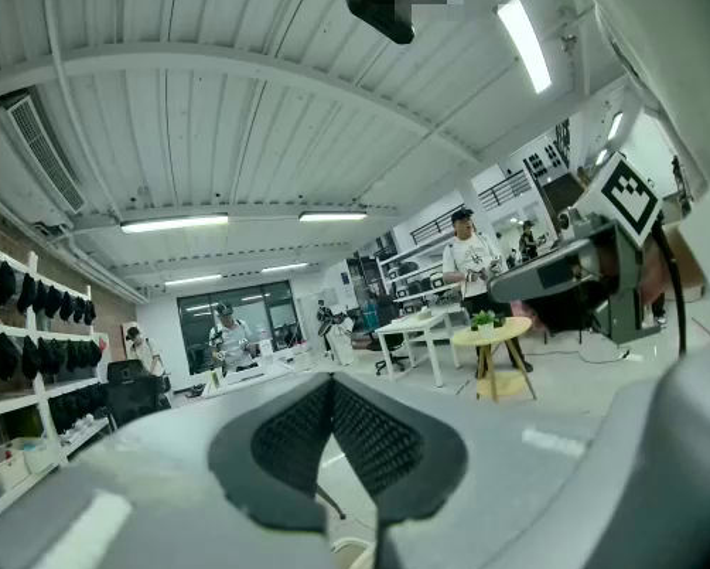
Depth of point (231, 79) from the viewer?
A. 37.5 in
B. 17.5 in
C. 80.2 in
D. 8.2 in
A
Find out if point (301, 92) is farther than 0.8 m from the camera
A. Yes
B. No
A
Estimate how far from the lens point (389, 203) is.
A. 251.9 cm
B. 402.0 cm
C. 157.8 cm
B
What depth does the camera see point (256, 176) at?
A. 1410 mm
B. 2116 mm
B
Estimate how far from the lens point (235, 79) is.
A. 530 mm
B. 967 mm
B
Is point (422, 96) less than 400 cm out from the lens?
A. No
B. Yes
B
